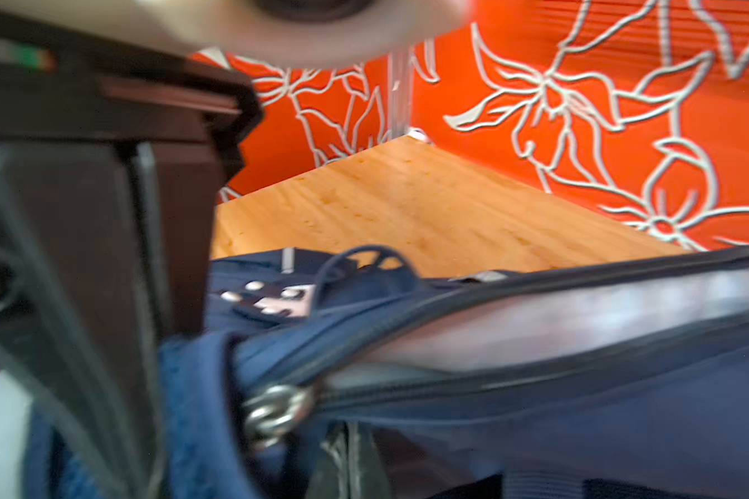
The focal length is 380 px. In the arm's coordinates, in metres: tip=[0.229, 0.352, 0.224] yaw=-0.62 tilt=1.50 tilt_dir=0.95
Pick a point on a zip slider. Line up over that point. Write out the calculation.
Zip slider: pixel (282, 405)
Where the gripper would land: (344, 435)
Offset right in the picture ≈ -0.012 m
Offset up in the picture ≈ -0.006 m (as if seen from straight overhead; perspective puts the point's pixel above the landing spot)
Picture right, in the arm's axes = (cos(yaw), sin(yaw)) = (cos(-0.62), sin(-0.62)) = (0.814, -0.581)
Picture up, in the arm's axes = (-sin(yaw), cos(yaw)) = (0.581, 0.814)
Move = offset right × picture right + offset up × picture up = -0.012 × (0.814, -0.581) + (-0.006) × (0.581, 0.814) = (-0.013, 0.002) m
Goal = tip + move = (0.229, 0.352) + (-0.013, 0.002) = (0.216, 0.354) m
Length of the move = √((-0.013)² + 0.002²) = 0.013 m
Already lined up (within 0.02 m)? 0.013 < 0.02, so yes
